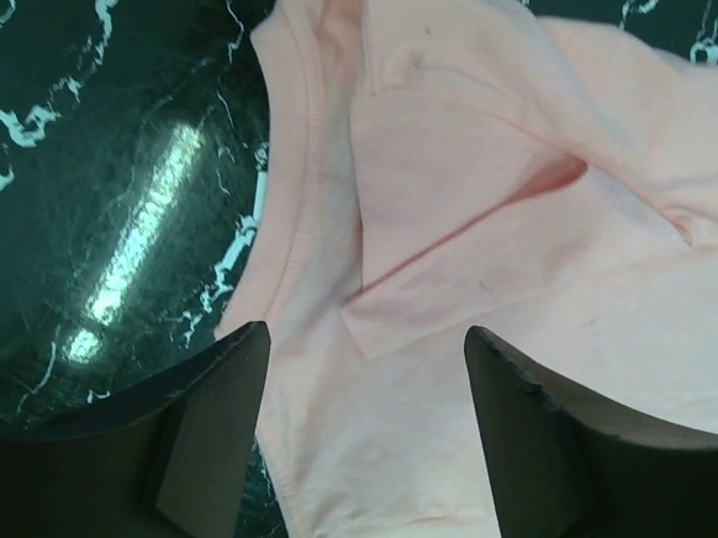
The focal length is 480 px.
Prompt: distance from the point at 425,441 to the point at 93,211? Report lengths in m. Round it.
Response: 0.23 m

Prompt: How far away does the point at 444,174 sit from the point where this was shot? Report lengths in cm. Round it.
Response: 26 cm

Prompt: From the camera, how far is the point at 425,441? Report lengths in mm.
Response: 296 mm

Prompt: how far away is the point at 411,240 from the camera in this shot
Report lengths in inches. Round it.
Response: 10 in

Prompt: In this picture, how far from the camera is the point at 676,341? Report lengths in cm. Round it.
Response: 31 cm

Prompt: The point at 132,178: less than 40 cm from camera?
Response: yes

